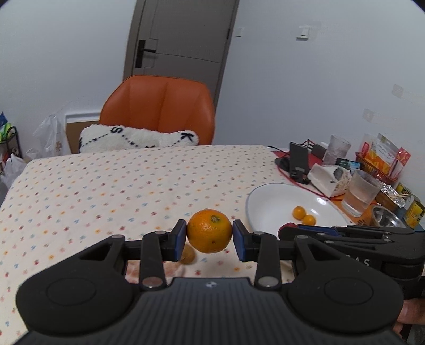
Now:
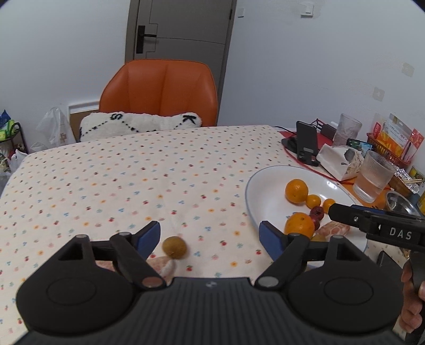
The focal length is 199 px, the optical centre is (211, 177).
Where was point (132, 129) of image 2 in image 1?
[131, 143]
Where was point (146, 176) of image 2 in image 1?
[153, 190]
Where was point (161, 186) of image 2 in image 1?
[167, 199]
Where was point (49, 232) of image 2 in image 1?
[59, 237]
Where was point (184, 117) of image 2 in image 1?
[182, 134]
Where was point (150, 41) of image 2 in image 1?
[149, 56]
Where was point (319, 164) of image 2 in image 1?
[309, 182]
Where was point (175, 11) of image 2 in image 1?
[175, 28]
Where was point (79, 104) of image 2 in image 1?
[76, 114]
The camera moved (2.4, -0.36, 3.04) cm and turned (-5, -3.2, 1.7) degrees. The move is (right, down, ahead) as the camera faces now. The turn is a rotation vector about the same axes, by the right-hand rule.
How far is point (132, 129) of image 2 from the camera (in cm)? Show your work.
Same point in image 1: (131, 143)
Lens distortion: too large to triangulate
Estimated depth ≈ 64.5 cm
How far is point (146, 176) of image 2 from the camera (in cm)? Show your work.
Same point in image 1: (153, 190)
Lens distortion: small
With the camera's turn undone = (153, 190) rotated by (5, 3.2, -1.7) degrees = (165, 174)
Shift in x = 165 − 146 = 19 px
Pixels from centre = 165 − 211 = -46 px
Depth = (focal length × move right − pixels from centre × move ahead) / shift = (199 × 2.4 − (-46) × 3.04) / 19 = (477.6 − (-139.84)) / 19 = 617.44 / 19 = 32.5 cm
